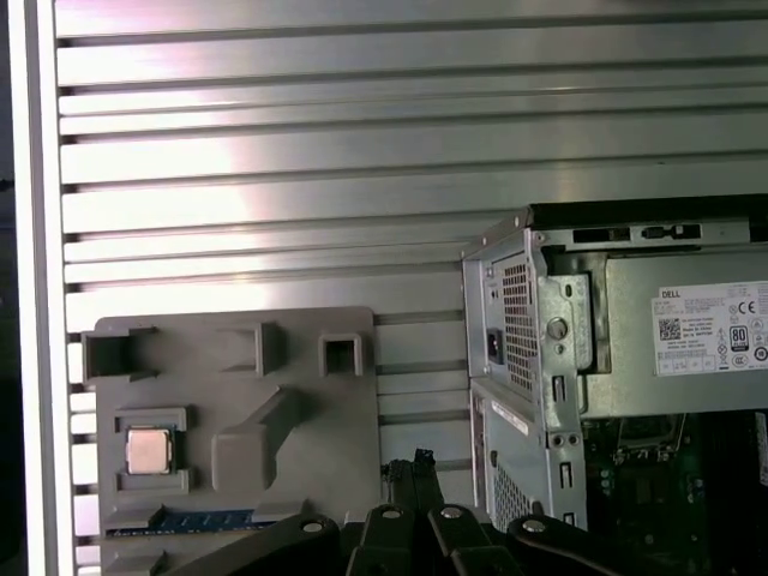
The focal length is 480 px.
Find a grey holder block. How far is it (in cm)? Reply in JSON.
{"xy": [244, 450], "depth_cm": 23.2}
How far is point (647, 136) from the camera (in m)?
0.393
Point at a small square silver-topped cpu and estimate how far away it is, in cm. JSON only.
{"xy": [148, 444], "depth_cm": 35.4}
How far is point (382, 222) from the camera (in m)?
0.385
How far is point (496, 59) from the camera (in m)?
0.391
